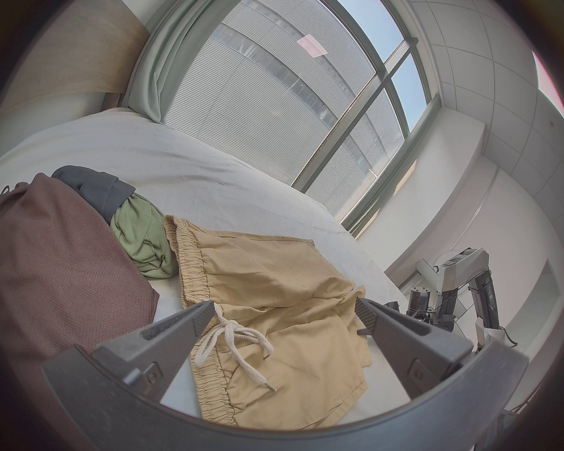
deeper of the spot at pixel 366,123 and the spot at pixel 415,264:
the spot at pixel 415,264
depth at the spot at pixel 357,235:
7 ft
farthest of the spot at pixel 338,150 and the spot at pixel 367,218:
the spot at pixel 367,218
the spot at pixel 366,175 depth (from camera):
6 ft
line length the spot at pixel 222,97 to the spot at pixel 415,264:
10 ft
